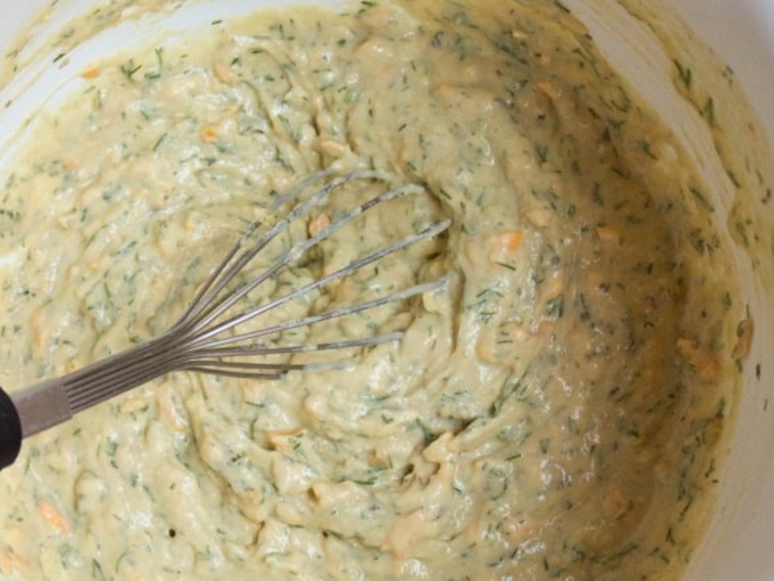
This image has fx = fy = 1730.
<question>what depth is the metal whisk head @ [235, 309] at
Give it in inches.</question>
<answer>17.4 inches</answer>
